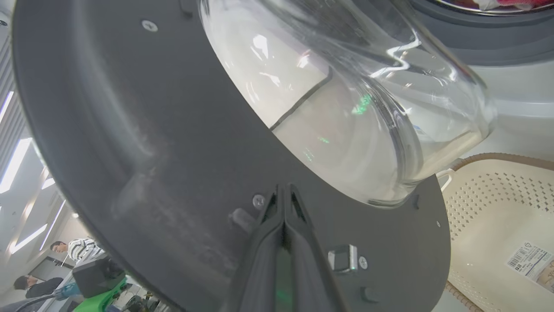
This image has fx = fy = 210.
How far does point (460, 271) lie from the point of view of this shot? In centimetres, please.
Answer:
The depth is 40.3 cm.
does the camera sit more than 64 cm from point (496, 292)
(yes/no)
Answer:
No
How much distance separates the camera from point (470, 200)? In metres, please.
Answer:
Maybe 0.396 m.
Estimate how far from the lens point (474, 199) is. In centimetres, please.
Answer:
Somewhere near 39.2 cm.
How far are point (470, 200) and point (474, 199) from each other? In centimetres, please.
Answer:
Estimated: 0.7 cm.
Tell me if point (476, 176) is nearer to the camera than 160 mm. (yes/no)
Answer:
No
